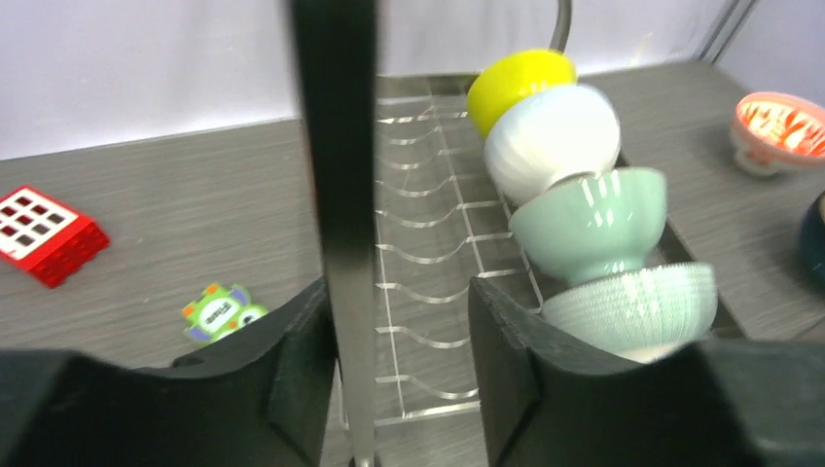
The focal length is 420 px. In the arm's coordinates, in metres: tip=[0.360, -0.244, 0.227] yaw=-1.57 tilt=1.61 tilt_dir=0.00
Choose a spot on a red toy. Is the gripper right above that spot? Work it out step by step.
Red toy: pixel (53, 238)
Going straight down, the gripper lands at: (392, 451)
Error right in the image ≈ -0.302 m
Error up in the image ≈ 0.154 m
Image right, in the arm's axes = (cos(yaw), sin(yaw)) = (cos(-1.57), sin(-1.57)) = (0.001, -1.000)
Image up, in the arm's axes = (-sin(yaw), cos(yaw)) = (1.000, 0.001)
Move = error right * image right + error up * image up = -0.302 * (0.001, -1.000) + 0.154 * (1.000, 0.001) = (0.154, 0.302) m
Goal = tip + move = (0.360, -0.244) + (0.154, 0.302) = (0.514, 0.058) m
Distance to move = sqrt(0.154^2 + 0.302^2) = 0.339 m
Lined up (within 0.02 m)? 0.339 >= 0.02, so no
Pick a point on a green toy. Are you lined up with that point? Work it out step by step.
Green toy: pixel (225, 310)
Going straight down, the gripper lands at: (392, 451)
Error right in the image ≈ -0.140 m
Error up in the image ≈ 0.097 m
Image right, in the arm's axes = (cos(yaw), sin(yaw)) = (cos(-1.57), sin(-1.57)) = (0.001, -1.000)
Image up, in the arm's axes = (-sin(yaw), cos(yaw)) = (1.000, 0.001)
Move = error right * image right + error up * image up = -0.140 * (0.001, -1.000) + 0.097 * (1.000, 0.001) = (0.097, 0.140) m
Goal = tip + move = (0.360, -0.244) + (0.097, 0.140) = (0.457, -0.104) m
Distance to move = sqrt(0.097^2 + 0.140^2) = 0.170 m
Lined up (within 0.02 m)? 0.170 >= 0.02, so no
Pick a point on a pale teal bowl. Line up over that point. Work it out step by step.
Pale teal bowl: pixel (589, 229)
Going straight down, the gripper lands at: (392, 451)
Error right in the image ≈ 0.126 m
Error up in the image ≈ 0.105 m
Image right, in the arm's axes = (cos(yaw), sin(yaw)) = (cos(-1.57), sin(-1.57)) = (0.001, -1.000)
Image up, in the arm's axes = (-sin(yaw), cos(yaw)) = (1.000, 0.001)
Move = error right * image right + error up * image up = 0.126 * (0.001, -1.000) + 0.105 * (1.000, 0.001) = (0.105, -0.126) m
Goal = tip + move = (0.360, -0.244) + (0.105, -0.126) = (0.465, -0.370) m
Distance to move = sqrt(0.105^2 + (-0.126)^2) = 0.164 m
Already lined up (within 0.02 m)? 0.164 >= 0.02, so no
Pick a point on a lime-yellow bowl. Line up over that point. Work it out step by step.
Lime-yellow bowl: pixel (534, 70)
Going straight down, the gripper lands at: (392, 451)
Error right in the image ≈ 0.110 m
Error up in the image ≈ 0.258 m
Image right, in the arm's axes = (cos(yaw), sin(yaw)) = (cos(-1.57), sin(-1.57)) = (0.001, -1.000)
Image up, in the arm's axes = (-sin(yaw), cos(yaw)) = (1.000, 0.001)
Move = error right * image right + error up * image up = 0.110 * (0.001, -1.000) + 0.258 * (1.000, 0.001) = (0.258, -0.110) m
Goal = tip + move = (0.360, -0.244) + (0.258, -0.110) = (0.618, -0.354) m
Distance to move = sqrt(0.258^2 + (-0.110)^2) = 0.280 m
Already lined up (within 0.02 m)? 0.280 >= 0.02, so no
